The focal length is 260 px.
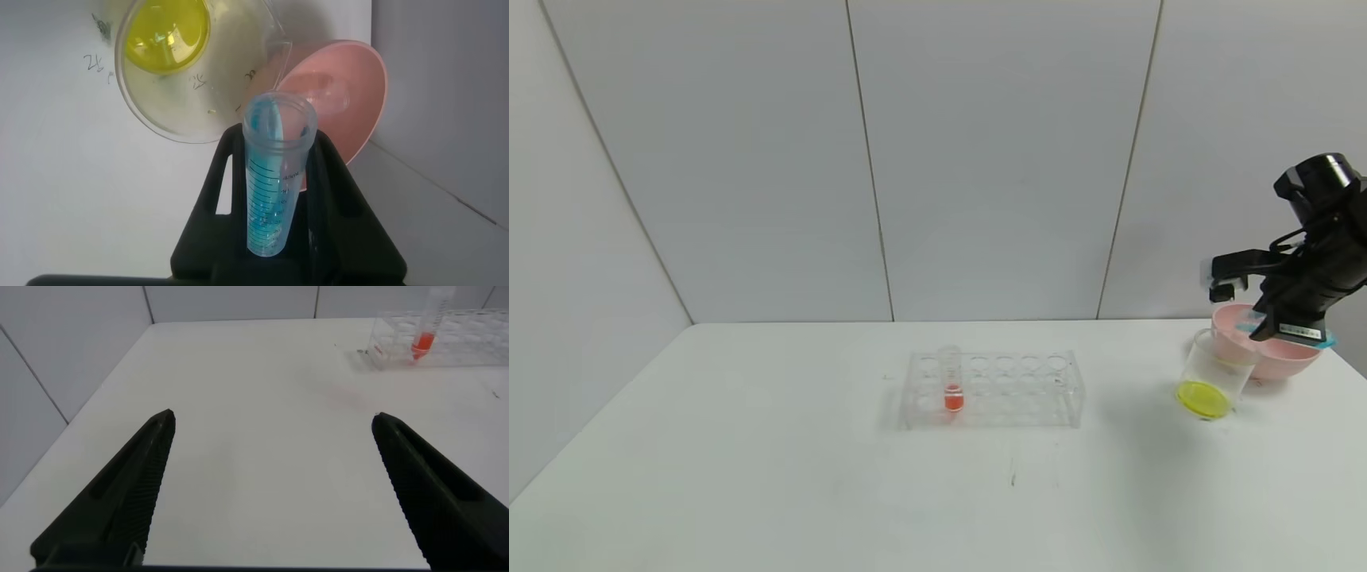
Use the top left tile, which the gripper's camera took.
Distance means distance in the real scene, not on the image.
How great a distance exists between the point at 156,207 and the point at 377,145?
0.348 metres

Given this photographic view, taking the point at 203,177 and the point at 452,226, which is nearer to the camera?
the point at 203,177

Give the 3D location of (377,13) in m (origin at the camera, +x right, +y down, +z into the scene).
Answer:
(0.135, -0.144, 0.278)

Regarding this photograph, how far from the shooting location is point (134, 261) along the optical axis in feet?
1.028

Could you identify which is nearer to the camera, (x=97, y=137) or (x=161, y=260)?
(x=97, y=137)

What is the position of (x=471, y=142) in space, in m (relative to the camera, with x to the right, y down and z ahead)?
(0.232, -0.003, 0.271)

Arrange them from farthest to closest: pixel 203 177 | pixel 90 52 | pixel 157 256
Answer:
pixel 157 256 → pixel 203 177 → pixel 90 52

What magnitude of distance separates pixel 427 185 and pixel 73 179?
436mm

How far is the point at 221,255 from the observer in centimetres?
6.8

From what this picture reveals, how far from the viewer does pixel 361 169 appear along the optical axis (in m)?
0.497

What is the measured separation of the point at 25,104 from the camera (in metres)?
0.176

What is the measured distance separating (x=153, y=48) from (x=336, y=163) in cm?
16.4

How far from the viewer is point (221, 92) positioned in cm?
24.7

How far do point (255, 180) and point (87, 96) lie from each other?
154mm

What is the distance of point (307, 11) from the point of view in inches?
9.58

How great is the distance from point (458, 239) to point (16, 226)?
20.48 inches

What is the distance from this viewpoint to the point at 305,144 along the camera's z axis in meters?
0.108

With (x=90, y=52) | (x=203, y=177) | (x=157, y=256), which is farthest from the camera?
(x=157, y=256)

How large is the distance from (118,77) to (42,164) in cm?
9.3

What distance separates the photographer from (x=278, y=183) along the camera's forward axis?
0.391 feet

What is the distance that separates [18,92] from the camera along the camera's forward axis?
17.1 cm

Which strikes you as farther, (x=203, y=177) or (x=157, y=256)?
(x=157, y=256)

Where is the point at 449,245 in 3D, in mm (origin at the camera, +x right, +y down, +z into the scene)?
(295, 150, 382)
